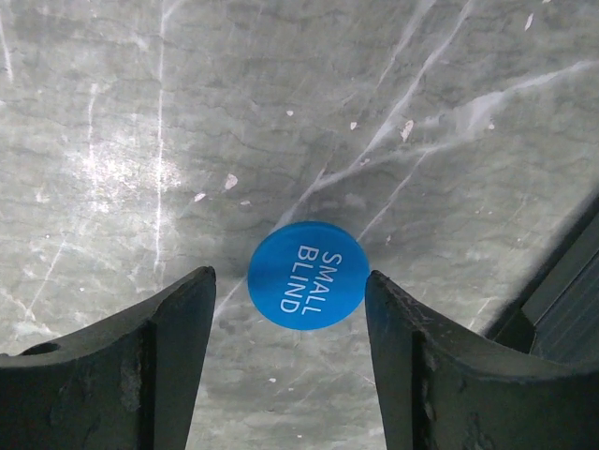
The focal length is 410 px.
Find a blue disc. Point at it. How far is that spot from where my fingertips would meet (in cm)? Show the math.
Where the fingertips would meet: at (288, 275), depth ≈ 14.9 cm
Blue disc: at (310, 264), depth ≈ 15.3 cm
Ahead = object depth - fingertip depth = 15.3 - 14.9 = 0.4 cm
Right of the fingertips ≈ 0.8 cm
Down from the fingertips ≈ -0.3 cm
Total distance = √(ahead² + right² + down²) = √(0.4² + 0.8² + (-0.3)²) = 0.9 cm
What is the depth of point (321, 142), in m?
0.15
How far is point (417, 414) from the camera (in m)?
0.08
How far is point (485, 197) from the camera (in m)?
0.16
